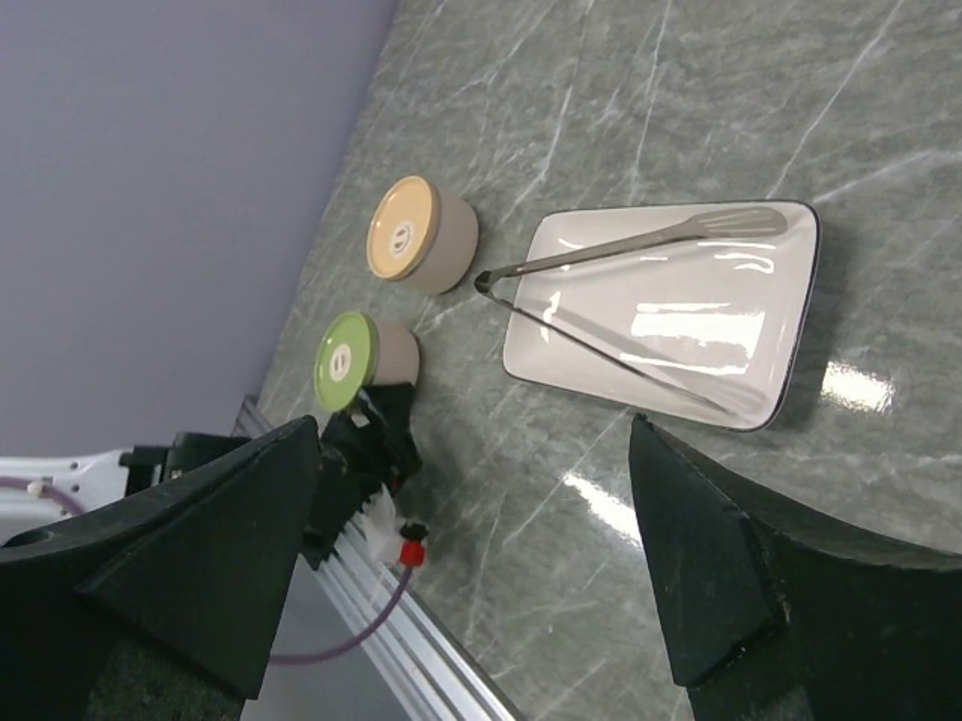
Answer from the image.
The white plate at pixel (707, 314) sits 314 millimeters from the gripper's fingertips.
